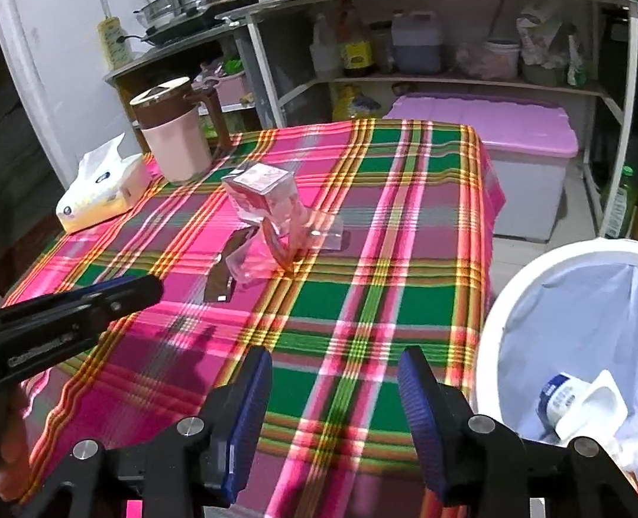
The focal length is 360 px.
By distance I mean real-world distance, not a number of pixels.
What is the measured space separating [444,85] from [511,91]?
0.229 meters

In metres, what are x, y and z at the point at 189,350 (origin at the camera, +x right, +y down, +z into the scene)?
(-0.096, 0.067, 0.252)

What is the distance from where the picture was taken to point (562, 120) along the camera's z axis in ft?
2.603

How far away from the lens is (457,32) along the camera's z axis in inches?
39.58

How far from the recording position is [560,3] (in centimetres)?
64.4

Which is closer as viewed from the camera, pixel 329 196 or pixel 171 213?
pixel 329 196

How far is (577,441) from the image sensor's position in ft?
0.201

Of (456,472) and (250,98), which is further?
(250,98)

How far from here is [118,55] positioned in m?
1.178

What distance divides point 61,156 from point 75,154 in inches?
2.55

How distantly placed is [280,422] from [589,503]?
176 millimetres

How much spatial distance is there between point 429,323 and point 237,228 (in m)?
0.214

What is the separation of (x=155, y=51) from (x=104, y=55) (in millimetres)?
337

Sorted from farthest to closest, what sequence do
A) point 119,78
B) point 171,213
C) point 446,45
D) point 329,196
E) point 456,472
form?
point 119,78 → point 446,45 → point 171,213 → point 329,196 → point 456,472

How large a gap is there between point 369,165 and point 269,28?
2.810ft

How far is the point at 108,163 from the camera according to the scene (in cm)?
45.7

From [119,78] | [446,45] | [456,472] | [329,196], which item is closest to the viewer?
[456,472]

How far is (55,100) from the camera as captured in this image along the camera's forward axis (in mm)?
1035

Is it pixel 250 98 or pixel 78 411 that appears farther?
pixel 250 98

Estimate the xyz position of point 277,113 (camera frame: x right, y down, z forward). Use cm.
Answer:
(-13.4, -45.6, 107.3)

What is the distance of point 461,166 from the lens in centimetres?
35.2

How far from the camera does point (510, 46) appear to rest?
0.858 m

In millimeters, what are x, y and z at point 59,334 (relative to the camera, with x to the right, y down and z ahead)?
(-108, 31, 120)
